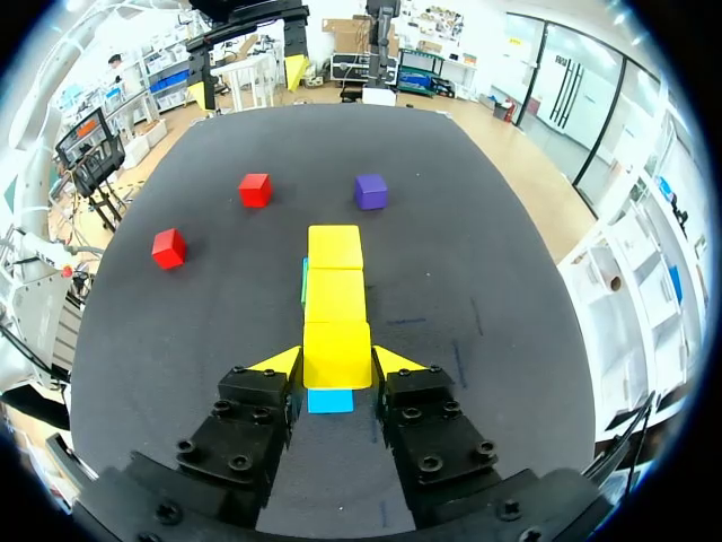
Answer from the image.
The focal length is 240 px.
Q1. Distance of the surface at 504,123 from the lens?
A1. 274 cm, roughly.

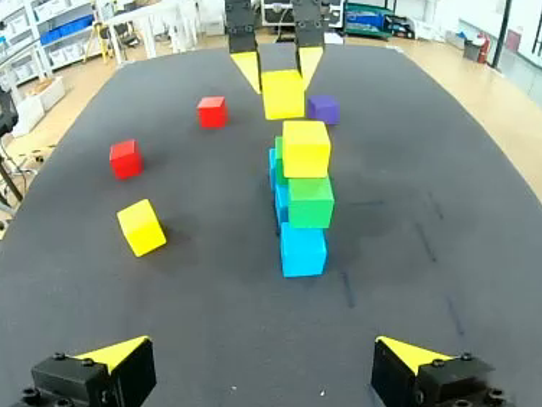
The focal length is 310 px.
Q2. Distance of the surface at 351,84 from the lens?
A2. 47 cm, roughly.

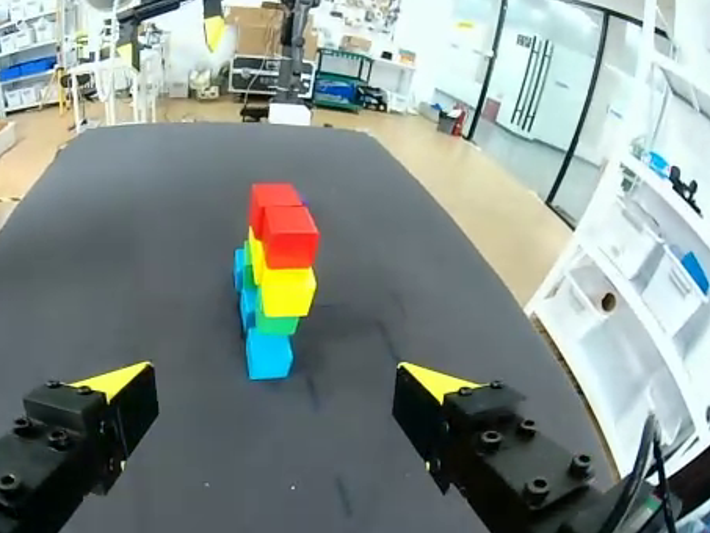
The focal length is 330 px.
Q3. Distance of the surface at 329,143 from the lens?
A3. 66 cm, roughly.

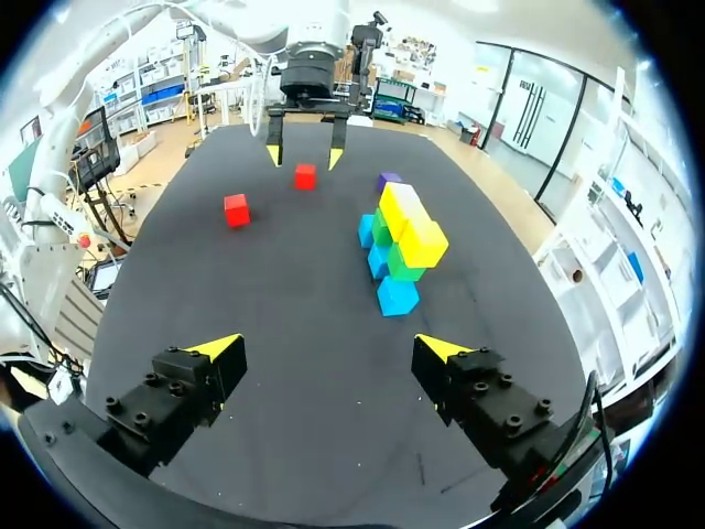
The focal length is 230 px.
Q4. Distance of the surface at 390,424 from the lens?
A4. 16 cm, roughly.

